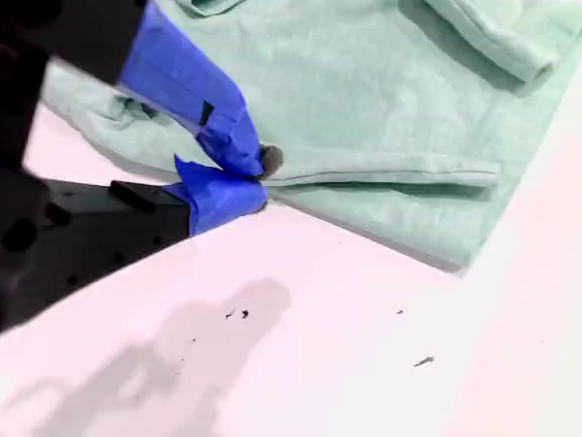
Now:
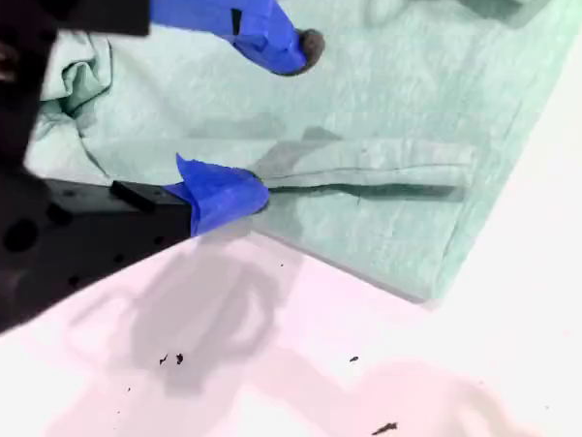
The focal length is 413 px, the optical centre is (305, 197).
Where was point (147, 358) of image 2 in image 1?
[210, 313]
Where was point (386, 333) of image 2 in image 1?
[426, 288]
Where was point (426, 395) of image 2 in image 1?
[459, 333]
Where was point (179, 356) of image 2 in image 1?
[245, 311]
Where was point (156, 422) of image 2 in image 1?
[219, 367]
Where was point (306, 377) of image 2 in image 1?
[359, 323]
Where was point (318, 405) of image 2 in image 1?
[370, 345]
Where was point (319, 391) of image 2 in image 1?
[371, 334]
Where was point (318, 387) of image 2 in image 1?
[370, 330]
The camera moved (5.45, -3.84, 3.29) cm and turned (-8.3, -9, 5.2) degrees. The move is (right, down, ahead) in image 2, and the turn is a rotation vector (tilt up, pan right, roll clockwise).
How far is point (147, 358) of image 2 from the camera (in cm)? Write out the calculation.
Same point in image 1: (210, 313)
Lens distortion: too large to triangulate
Depth by eye ≈ 16.7 cm
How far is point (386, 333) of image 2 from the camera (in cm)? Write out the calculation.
Same point in image 1: (426, 288)
Lens distortion: too large to triangulate
Depth by eye ≈ 13.8 cm
